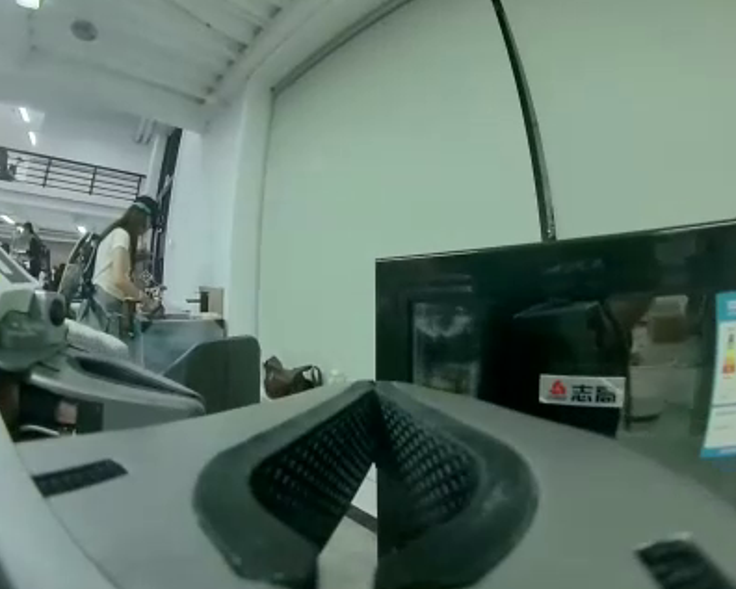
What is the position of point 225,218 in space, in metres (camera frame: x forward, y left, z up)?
(1.880, 1.043, 0.523)

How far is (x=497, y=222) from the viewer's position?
86.8 cm

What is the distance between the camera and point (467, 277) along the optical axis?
0.699 ft

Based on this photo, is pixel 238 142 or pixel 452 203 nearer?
pixel 452 203

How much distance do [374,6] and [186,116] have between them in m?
2.206

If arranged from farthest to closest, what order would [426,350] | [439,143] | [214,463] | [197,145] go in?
[197,145] → [439,143] → [426,350] → [214,463]

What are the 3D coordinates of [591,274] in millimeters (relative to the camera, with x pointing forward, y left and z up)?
(153, -144, 8)

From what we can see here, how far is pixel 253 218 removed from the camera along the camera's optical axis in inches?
74.72

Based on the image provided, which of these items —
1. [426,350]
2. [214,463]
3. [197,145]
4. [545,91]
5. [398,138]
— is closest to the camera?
[214,463]

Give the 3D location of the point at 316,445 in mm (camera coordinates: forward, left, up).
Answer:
(78, 14, -43)

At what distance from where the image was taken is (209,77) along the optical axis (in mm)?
1857

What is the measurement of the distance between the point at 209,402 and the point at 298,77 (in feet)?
6.782

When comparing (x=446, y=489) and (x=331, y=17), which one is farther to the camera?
(x=331, y=17)

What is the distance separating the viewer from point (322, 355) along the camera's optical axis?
4.967 ft

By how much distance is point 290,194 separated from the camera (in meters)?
1.659

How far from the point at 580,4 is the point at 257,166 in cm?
209.5

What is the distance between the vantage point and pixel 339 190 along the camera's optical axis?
1365 mm

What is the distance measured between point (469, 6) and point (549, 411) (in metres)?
1.491

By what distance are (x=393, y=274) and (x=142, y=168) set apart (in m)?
7.940

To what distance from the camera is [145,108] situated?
74.26 inches

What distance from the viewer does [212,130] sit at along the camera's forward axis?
2.189m

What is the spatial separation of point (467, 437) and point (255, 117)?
2.341 meters

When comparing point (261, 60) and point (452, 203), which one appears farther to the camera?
point (261, 60)
